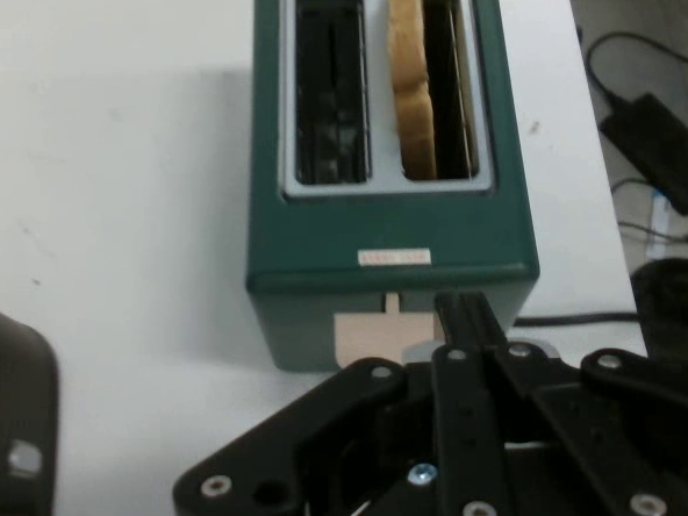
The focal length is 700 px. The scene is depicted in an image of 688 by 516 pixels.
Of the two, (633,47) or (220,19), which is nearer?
(220,19)

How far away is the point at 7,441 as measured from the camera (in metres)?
0.37

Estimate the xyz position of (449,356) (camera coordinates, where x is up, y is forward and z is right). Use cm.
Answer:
(-2.1, 14.8, 2.2)

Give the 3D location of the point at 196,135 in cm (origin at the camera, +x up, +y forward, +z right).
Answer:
(9.2, 52.6, -11.0)

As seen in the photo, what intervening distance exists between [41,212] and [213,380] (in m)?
0.18

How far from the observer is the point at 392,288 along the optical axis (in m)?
0.30

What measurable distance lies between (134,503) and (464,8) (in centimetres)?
33.0

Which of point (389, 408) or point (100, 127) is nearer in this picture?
point (389, 408)

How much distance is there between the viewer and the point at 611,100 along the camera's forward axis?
1223 millimetres

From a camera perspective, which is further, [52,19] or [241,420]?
[52,19]

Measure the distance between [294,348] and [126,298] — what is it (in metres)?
0.15

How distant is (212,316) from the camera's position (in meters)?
0.47

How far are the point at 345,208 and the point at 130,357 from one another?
220 millimetres

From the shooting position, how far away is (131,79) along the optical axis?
0.55m

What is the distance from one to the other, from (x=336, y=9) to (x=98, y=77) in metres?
0.26

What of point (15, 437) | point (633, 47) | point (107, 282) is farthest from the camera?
point (633, 47)

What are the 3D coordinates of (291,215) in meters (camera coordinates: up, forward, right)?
(0.018, 0.304, -0.023)

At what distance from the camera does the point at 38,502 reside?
39.9 centimetres

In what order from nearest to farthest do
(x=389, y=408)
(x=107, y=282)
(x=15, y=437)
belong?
(x=389, y=408) → (x=15, y=437) → (x=107, y=282)

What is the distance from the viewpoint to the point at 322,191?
307mm

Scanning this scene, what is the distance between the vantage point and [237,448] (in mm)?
122

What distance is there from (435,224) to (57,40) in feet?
1.33

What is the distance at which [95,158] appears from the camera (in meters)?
0.52
